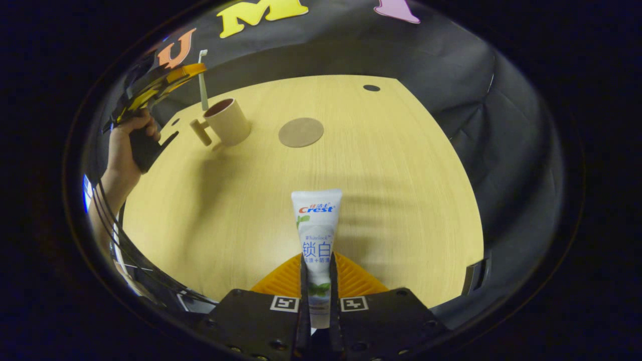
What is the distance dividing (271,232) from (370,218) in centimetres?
14.6

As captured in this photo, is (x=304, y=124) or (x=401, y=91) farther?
(x=401, y=91)

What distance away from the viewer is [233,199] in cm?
24.9

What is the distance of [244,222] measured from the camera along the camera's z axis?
228mm

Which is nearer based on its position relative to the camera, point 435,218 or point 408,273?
point 408,273

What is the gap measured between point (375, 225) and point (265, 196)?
0.177m

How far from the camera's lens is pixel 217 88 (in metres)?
0.455

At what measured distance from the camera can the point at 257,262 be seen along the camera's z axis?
198mm

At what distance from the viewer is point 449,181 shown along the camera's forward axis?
233 millimetres

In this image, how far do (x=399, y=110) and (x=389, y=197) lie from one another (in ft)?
0.907

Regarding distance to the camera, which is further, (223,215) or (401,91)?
(401,91)

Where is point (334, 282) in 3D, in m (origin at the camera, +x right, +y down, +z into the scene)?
(0.008, 0.073, 0.088)

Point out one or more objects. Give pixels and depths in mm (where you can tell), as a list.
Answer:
- round brown coaster (301,132): 309 mm
- wooden desktop (381,190): 237 mm
- beige cup (228,123): 254 mm
- toothbrush (201,80)
- white toothpaste tube (316,235): 127 mm

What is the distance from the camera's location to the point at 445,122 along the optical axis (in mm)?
529

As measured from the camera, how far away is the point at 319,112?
0.341 meters

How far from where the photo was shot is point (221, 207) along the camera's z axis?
0.242 metres

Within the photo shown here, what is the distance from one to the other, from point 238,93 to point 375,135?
0.531 meters

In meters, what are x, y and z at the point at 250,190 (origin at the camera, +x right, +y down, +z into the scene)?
(-0.121, 0.011, 0.254)
